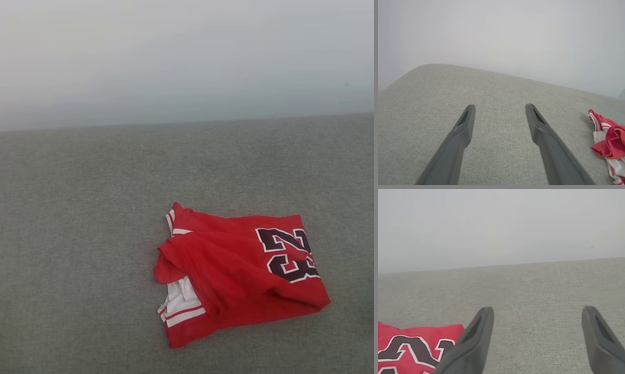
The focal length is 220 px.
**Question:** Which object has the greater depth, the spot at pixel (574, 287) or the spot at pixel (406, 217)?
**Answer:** The spot at pixel (406, 217).

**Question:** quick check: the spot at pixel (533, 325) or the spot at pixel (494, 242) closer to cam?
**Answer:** The spot at pixel (533, 325).

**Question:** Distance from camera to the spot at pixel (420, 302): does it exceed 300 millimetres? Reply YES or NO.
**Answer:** YES.

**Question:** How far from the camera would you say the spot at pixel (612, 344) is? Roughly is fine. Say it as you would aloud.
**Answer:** Seventy-seven millimetres.

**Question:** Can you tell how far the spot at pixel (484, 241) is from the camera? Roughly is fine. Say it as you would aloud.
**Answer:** Six hundred forty-two millimetres.

